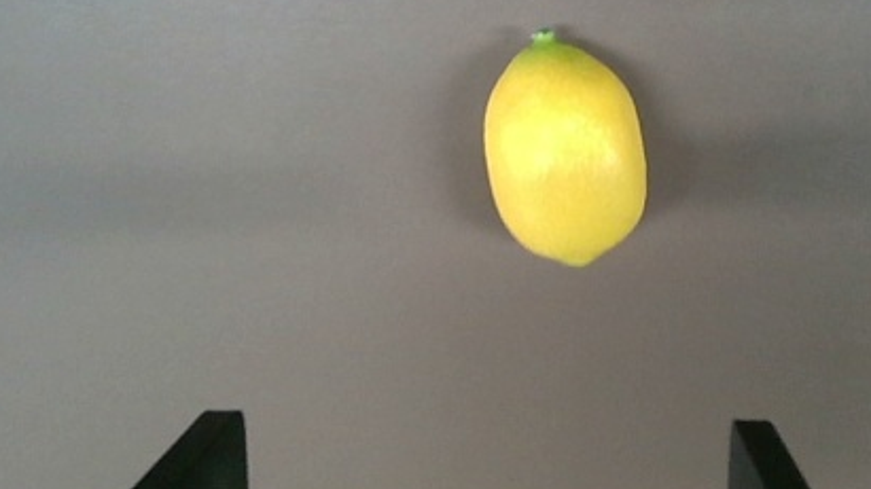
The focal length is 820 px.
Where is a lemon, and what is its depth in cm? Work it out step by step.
Location: (560, 130)
Endpoints: (557, 38), (573, 266)
Size in the image = √((573 − 557)² + (266 − 38)²) = 229 px
True size ≈ 9.0 cm
Distance from the camera = focal length × true size ÷ size in the image = 820 × 9.0 ÷ 229 = 32.2 cm
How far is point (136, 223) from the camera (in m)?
0.366
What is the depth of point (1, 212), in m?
0.363
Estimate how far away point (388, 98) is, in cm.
35.4
